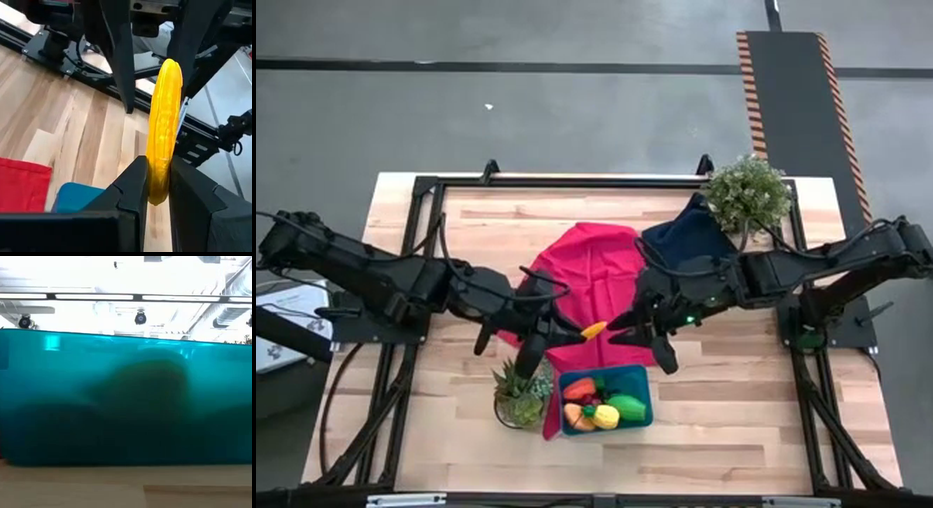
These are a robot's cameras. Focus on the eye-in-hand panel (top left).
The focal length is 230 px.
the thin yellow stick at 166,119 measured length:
2.7 inches
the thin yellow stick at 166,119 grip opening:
0.5 inches
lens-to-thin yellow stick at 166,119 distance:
4.0 inches
